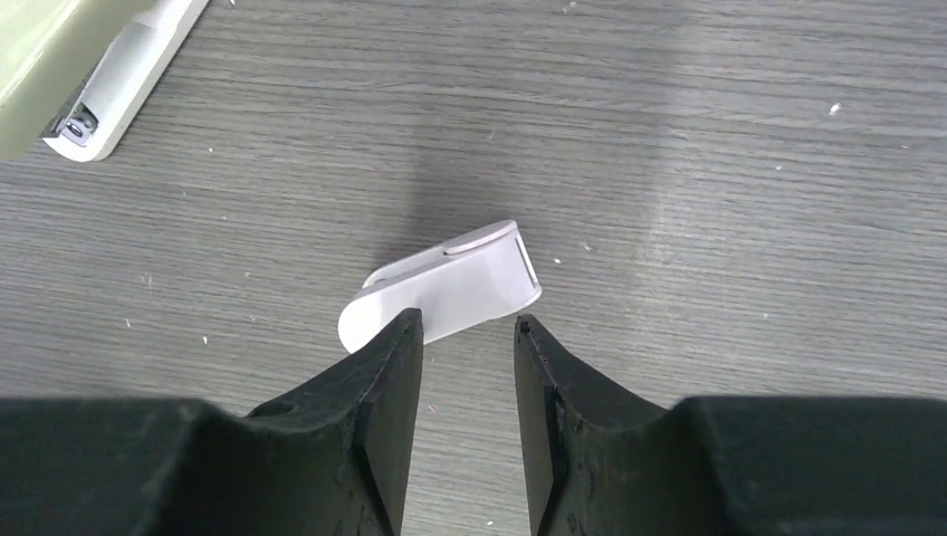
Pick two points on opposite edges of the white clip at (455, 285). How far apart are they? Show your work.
True size ≈ 6.7 cm
Opposite edges: (338, 330), (528, 259)
Size in the image = sqrt((528 - 338)^2 + (330 - 259)^2) = 203 px
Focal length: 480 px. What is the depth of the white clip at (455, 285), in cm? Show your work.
Distance = focal length * true size / size in the image = 480 * 6.7 / 203 = 15.8 cm
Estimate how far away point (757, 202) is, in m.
0.17
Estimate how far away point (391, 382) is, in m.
0.09
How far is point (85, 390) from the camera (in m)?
0.21
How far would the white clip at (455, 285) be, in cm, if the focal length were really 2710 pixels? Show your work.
Distance = focal length * true size / size in the image = 2710 * 6.7 / 203 = 89.4 cm
